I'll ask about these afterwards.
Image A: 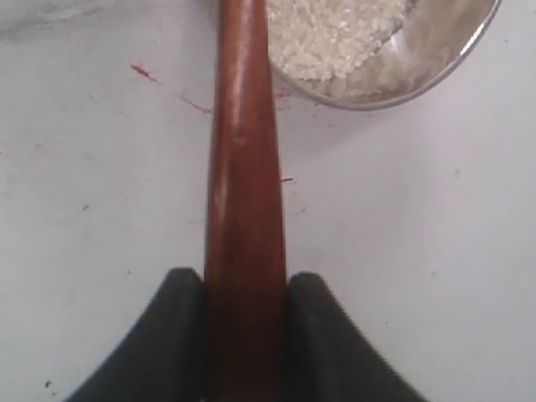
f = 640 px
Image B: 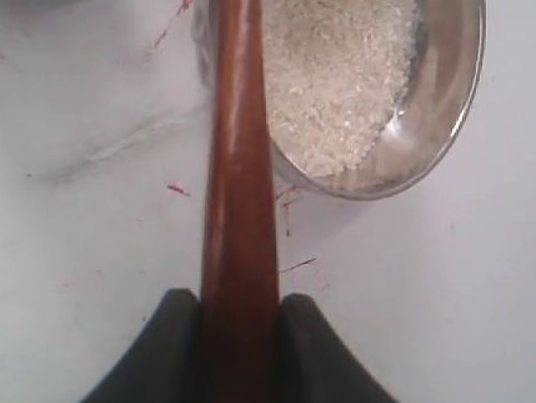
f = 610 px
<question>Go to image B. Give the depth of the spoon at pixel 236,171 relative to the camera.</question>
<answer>0.11 metres</answer>
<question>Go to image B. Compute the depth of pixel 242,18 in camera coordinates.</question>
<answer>0.12 metres</answer>
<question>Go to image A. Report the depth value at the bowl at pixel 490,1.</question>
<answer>0.27 metres</answer>
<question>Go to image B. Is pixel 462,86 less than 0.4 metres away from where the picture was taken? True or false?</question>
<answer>True</answer>
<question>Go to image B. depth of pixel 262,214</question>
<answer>0.11 metres</answer>
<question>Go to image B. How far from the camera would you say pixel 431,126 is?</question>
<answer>0.29 metres</answer>
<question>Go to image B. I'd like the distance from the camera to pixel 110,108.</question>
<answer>0.26 metres</answer>
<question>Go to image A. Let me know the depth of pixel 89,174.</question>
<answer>0.26 metres</answer>
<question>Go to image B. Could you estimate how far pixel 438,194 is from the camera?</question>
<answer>0.39 metres</answer>
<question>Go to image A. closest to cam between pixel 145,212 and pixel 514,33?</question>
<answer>Pixel 145,212</answer>
